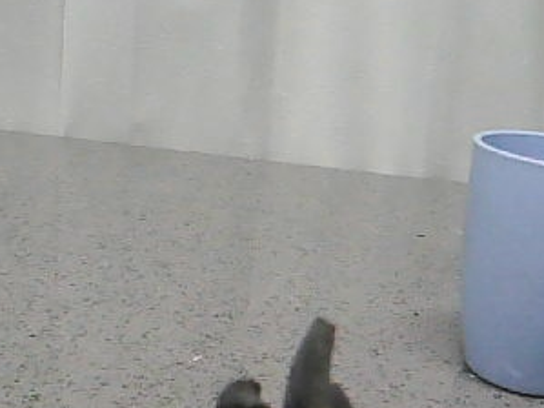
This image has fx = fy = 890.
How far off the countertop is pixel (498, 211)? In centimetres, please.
~8.1 centimeters.
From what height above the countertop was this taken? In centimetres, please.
~17.0 centimeters.
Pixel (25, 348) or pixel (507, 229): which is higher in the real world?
Pixel (507, 229).
